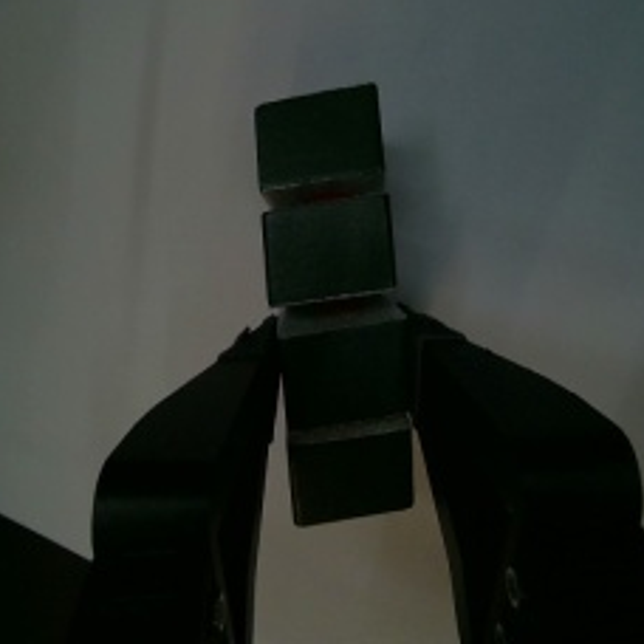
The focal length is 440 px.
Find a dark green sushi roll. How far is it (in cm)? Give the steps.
Pixel: (326, 235)
Endpoints: (266, 258), (392, 241)
Size in pixels = √((392 - 266)² + (258 - 241)²) = 127 px
Actual size ≈ 3.2 cm
Depth = focal length · actual size / size in pixels = 440 · 3.2 / 127 = 11.1 cm
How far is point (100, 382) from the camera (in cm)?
21.4
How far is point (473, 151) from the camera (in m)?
0.158
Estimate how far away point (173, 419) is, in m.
0.086
